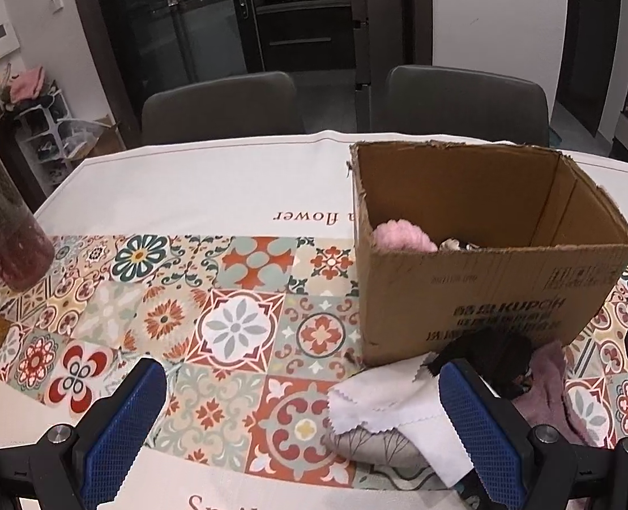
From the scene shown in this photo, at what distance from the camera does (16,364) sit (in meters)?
0.34

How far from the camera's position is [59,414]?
0.29 meters

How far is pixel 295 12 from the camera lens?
2701 mm

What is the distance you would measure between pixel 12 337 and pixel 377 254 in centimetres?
53.8

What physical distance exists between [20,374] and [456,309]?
527 mm

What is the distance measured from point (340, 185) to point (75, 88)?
177.9 centimetres

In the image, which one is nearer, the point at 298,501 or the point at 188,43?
the point at 298,501

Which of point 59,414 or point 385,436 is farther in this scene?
point 59,414

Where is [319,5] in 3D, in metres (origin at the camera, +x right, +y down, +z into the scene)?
(0.071, -2.263, 2.567)

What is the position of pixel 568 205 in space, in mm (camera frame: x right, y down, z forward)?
(270, -54, 295)

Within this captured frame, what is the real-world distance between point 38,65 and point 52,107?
32.1 cm

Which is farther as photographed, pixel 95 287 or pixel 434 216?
pixel 95 287

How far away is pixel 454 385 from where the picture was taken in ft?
0.32

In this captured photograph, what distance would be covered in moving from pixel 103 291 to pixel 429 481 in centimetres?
45.5

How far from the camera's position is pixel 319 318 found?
1.192ft

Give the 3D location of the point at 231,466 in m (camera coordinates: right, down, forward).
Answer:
(-0.071, 0.185, 0.259)

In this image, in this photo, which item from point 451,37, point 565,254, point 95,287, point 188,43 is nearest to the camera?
point 565,254

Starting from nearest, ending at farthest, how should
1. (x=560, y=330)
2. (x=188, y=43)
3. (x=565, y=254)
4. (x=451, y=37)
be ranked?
1. (x=565, y=254)
2. (x=560, y=330)
3. (x=451, y=37)
4. (x=188, y=43)

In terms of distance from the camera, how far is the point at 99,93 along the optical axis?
1431 millimetres

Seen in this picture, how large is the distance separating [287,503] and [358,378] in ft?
0.41

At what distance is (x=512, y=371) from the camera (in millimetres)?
240

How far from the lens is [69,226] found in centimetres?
54.9

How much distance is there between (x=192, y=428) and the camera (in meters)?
0.29
